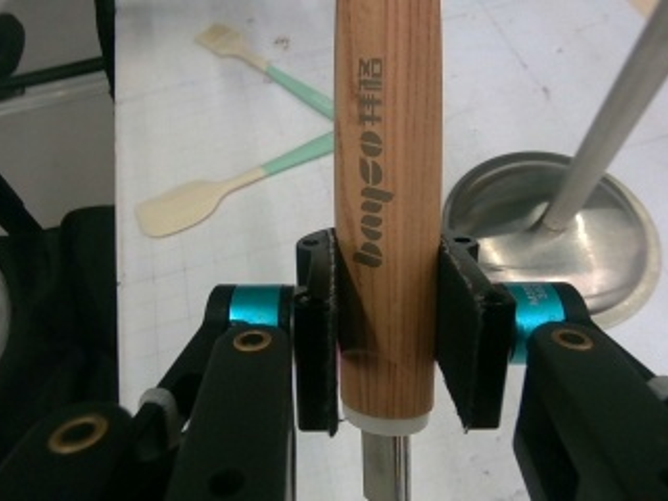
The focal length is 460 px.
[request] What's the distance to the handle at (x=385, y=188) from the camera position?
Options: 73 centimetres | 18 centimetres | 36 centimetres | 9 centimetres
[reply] 9 centimetres
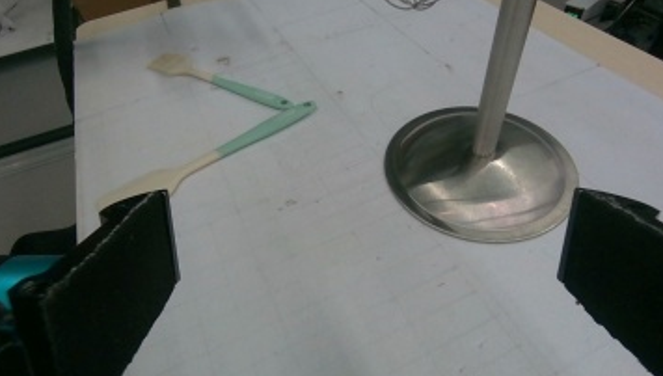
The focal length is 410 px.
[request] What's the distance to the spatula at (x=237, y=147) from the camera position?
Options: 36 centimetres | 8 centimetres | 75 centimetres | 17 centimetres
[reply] 36 centimetres
